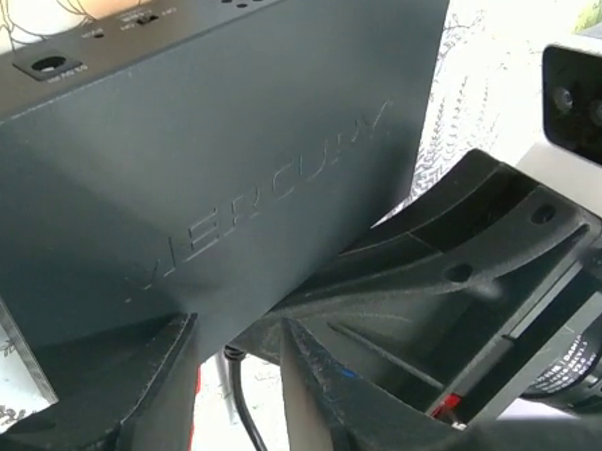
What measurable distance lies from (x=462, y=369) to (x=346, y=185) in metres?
0.078

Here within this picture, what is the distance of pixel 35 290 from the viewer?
0.331 feet

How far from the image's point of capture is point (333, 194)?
6.90 inches

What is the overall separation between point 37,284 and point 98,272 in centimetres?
1.5

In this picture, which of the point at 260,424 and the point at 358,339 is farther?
the point at 260,424

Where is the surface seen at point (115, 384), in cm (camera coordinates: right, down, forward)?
(-3.3, 2.8, 8.8)

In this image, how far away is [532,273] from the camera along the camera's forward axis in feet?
0.605

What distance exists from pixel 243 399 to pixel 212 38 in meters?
0.179

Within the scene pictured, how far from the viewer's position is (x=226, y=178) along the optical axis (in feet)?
0.430

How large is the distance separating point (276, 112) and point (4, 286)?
7.5cm

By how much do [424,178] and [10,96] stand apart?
0.245 meters

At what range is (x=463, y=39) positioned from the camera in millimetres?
259

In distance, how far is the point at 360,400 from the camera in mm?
85

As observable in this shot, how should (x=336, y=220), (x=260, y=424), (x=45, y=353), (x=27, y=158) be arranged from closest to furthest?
1. (x=27, y=158)
2. (x=45, y=353)
3. (x=336, y=220)
4. (x=260, y=424)

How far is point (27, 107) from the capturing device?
8.4cm

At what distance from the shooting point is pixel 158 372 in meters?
0.094

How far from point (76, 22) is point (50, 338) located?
6.9cm

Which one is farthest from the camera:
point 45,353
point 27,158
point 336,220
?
point 336,220

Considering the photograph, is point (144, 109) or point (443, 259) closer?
point (144, 109)

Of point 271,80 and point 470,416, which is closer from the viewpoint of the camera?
point 271,80

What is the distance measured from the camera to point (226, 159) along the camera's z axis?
128 mm

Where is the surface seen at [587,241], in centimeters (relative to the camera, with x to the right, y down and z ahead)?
(9.2, 0.6, 18.1)

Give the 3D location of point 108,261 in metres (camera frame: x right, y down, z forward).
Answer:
(-0.043, 0.008, 0.113)
